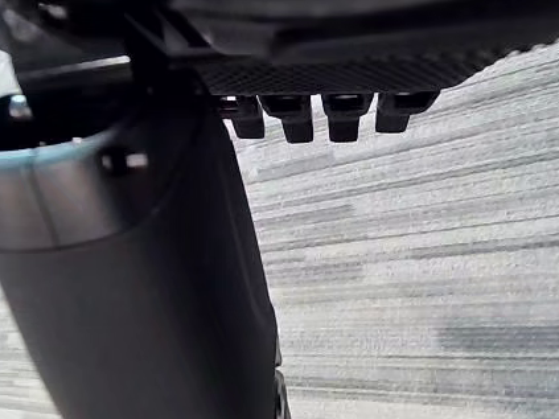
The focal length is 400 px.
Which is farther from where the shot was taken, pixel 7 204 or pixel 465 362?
pixel 465 362

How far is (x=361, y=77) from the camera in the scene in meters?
0.071

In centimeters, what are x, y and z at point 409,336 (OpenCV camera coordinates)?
(21.0, 20.5, 63.7)

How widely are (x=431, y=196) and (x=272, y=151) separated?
31.7 centimetres

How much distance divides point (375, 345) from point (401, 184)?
272 mm

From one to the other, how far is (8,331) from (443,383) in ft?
3.872

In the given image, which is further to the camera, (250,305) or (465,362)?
(465,362)

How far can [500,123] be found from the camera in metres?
0.584

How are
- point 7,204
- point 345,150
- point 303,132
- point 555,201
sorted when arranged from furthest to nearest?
point 345,150 → point 555,201 → point 303,132 → point 7,204

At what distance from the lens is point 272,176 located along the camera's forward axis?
0.783 meters

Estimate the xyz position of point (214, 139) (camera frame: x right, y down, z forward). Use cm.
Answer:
(-1.0, -1.1, 6.2)

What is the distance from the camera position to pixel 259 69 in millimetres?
61

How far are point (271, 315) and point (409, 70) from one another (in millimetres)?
55

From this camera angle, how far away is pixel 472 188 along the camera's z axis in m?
0.598

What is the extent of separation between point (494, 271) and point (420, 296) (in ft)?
0.384

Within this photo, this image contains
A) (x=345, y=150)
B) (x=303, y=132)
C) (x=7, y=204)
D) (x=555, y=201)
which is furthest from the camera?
(x=345, y=150)

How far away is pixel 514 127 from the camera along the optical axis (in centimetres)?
57.3

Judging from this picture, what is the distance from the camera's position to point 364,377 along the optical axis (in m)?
0.670

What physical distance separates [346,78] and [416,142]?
620 millimetres

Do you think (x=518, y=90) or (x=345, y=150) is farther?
(x=345, y=150)

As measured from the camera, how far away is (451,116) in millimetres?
620

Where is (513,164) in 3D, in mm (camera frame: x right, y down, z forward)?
(349, -66, 571)

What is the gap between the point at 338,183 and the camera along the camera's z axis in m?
0.711
